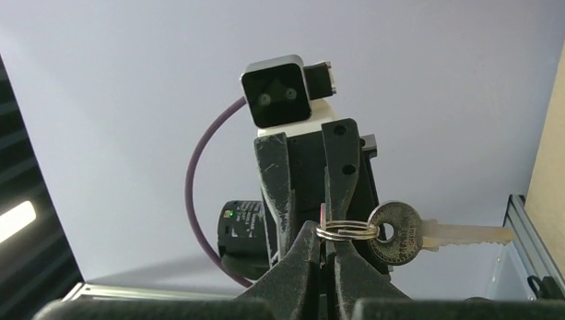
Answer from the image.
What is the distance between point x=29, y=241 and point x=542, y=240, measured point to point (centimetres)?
258.0

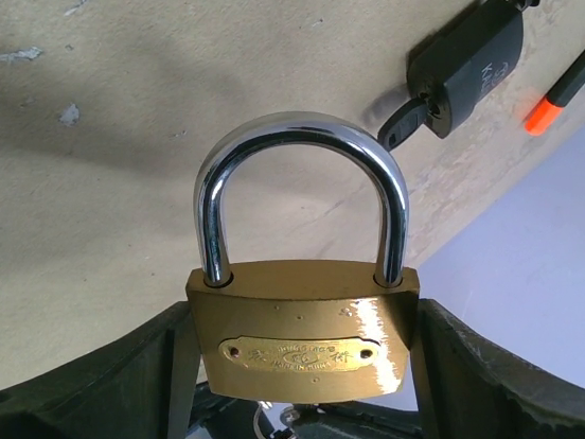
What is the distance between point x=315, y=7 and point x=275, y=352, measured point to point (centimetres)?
10.8

